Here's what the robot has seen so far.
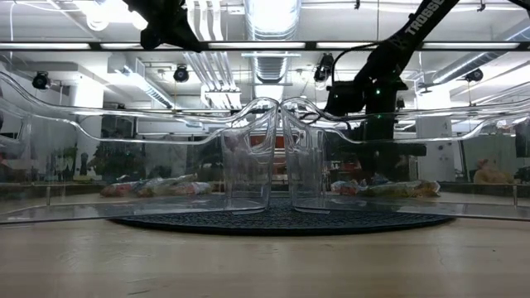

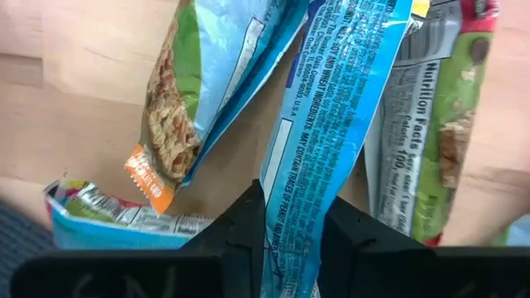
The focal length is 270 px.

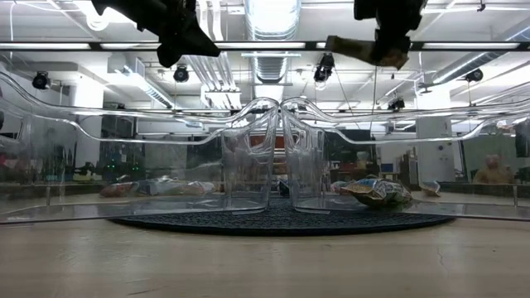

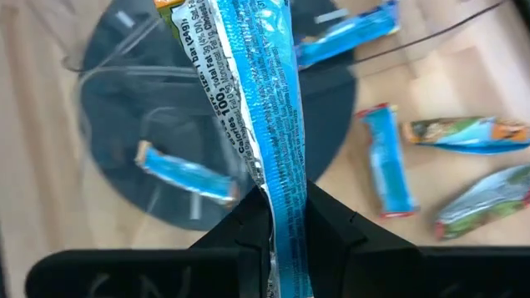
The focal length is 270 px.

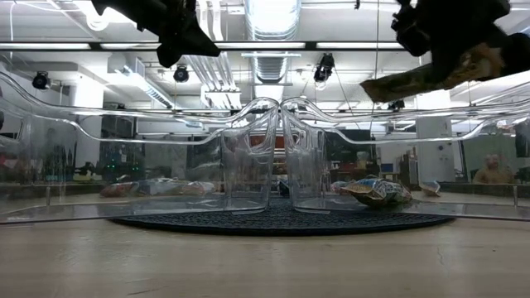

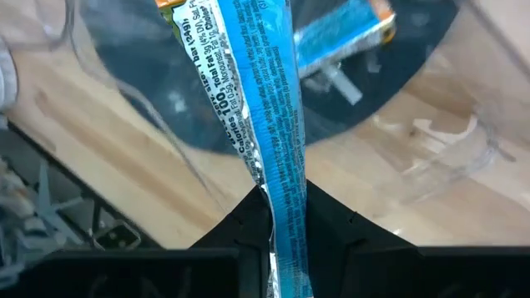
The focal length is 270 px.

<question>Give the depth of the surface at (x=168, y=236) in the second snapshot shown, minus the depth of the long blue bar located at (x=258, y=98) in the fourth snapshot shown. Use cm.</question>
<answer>2.8 centimeters</answer>
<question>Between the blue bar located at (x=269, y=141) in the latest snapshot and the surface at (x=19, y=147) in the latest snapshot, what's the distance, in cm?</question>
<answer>~56.6 centimeters</answer>
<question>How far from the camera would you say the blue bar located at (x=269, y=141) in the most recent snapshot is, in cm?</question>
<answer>~7.9 centimeters</answer>
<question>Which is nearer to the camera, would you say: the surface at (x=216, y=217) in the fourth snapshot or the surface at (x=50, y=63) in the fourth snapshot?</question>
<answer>the surface at (x=216, y=217) in the fourth snapshot</answer>
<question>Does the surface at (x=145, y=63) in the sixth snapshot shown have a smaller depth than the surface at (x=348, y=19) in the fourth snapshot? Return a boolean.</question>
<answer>true</answer>
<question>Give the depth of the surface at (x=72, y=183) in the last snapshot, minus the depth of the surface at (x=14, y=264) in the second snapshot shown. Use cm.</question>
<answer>28.6 centimeters</answer>
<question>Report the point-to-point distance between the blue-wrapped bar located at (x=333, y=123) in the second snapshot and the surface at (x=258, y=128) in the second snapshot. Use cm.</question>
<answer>~4.6 centimeters</answer>
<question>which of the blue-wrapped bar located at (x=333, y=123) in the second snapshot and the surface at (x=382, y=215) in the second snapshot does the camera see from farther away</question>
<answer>the surface at (x=382, y=215) in the second snapshot</answer>
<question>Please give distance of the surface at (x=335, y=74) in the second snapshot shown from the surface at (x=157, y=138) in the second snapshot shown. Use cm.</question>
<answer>~6.3 centimeters</answer>
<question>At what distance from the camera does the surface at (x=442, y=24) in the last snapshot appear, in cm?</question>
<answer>~17.1 centimeters</answer>
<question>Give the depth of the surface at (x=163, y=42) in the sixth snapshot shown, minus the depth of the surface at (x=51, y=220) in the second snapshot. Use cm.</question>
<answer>16.3 centimeters</answer>
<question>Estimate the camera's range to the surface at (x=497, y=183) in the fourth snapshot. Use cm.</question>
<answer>~28.7 centimeters</answer>
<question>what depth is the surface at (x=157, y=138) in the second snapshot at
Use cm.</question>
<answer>~9.5 centimeters</answer>
